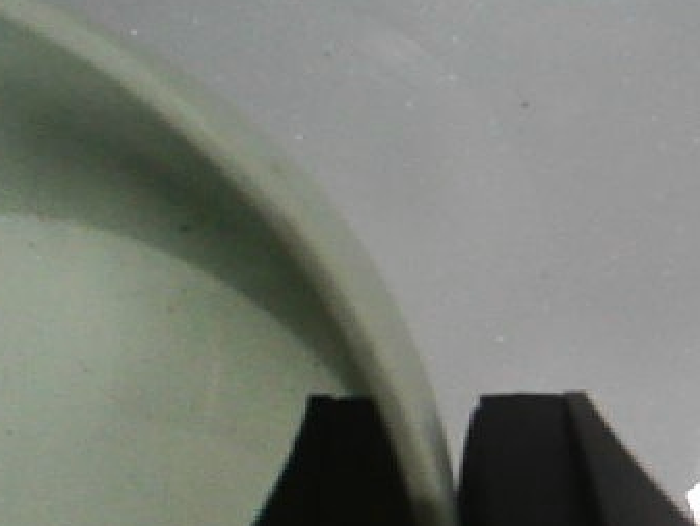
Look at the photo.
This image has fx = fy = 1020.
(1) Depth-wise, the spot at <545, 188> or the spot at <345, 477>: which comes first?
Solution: The spot at <345, 477>
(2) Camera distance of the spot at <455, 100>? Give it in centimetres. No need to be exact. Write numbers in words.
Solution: Fifteen centimetres
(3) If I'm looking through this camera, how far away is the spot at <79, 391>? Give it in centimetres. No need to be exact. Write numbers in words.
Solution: Sixteen centimetres
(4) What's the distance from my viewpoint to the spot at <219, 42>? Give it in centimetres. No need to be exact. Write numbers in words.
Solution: Sixteen centimetres
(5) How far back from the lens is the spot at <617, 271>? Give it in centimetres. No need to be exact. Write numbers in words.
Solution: Fifteen centimetres
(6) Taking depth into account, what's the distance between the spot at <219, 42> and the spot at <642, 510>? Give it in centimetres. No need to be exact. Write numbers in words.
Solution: Ten centimetres
